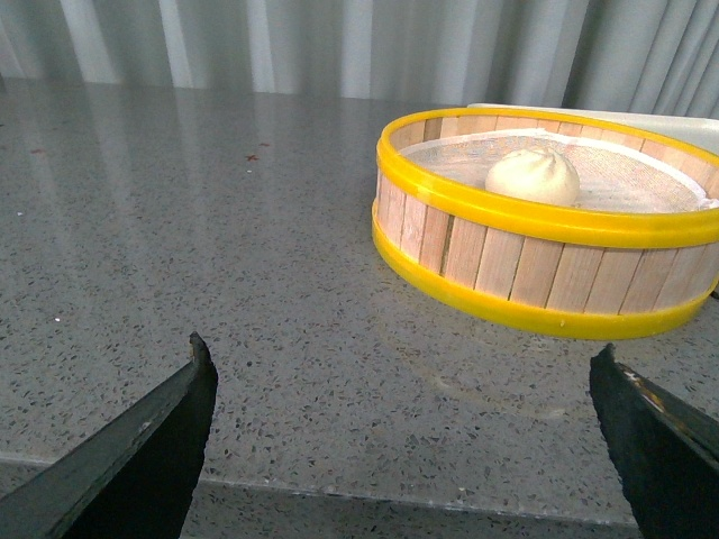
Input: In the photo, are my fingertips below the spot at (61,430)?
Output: no
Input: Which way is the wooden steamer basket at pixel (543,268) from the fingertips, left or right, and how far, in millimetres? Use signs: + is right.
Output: 79
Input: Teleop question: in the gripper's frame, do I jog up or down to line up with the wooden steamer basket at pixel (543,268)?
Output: down
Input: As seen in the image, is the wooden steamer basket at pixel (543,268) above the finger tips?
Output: yes
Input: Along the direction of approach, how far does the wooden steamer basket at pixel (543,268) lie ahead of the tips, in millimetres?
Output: 109
